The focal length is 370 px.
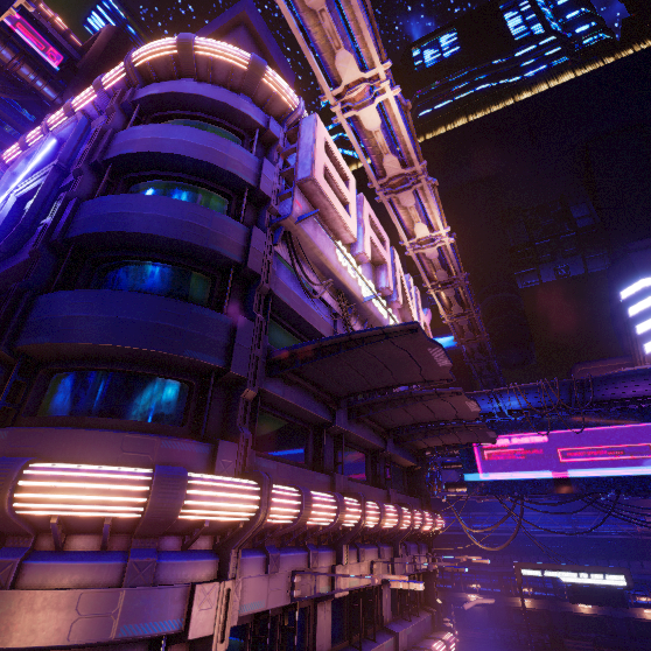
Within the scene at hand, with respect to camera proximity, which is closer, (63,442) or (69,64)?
(63,442)

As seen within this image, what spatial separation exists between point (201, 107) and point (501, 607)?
50181 millimetres

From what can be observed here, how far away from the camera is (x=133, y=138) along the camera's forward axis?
35.6 ft

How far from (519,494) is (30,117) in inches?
2096

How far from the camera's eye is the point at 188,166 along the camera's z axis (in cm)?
1077

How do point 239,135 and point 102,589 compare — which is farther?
point 239,135

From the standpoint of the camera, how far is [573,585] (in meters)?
19.8

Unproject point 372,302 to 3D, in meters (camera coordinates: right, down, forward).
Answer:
(2.04, -1.02, 16.16)

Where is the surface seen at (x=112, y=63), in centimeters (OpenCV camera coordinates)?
(-2285, -2816, 3916)

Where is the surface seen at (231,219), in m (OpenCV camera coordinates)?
(-2.63, -2.97, 10.34)

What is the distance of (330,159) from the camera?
45.7 feet

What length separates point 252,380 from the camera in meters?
9.12

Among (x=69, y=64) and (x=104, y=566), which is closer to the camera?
(x=104, y=566)

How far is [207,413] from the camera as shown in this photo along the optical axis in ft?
26.8

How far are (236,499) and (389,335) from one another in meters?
4.79

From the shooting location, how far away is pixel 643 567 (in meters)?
35.3

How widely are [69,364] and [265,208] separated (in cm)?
686

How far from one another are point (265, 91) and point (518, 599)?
4893 centimetres

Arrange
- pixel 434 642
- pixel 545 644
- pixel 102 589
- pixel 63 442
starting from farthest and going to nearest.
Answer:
1. pixel 545 644
2. pixel 434 642
3. pixel 63 442
4. pixel 102 589

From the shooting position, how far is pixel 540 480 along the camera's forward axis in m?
22.8

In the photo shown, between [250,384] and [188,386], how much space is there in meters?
1.40

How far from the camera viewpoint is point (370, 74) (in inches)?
550

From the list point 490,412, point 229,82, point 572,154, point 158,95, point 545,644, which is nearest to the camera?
point 158,95
